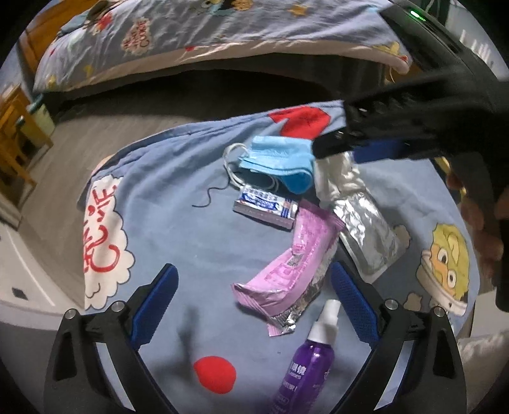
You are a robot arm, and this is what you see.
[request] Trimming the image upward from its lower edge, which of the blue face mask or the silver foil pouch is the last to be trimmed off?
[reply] the blue face mask
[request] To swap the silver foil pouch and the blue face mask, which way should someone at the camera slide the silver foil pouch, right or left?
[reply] left
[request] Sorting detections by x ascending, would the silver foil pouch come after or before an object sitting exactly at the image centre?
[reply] after
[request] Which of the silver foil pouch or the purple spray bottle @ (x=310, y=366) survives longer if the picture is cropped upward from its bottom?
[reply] the silver foil pouch
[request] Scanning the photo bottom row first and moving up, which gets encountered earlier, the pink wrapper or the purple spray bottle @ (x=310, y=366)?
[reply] the purple spray bottle
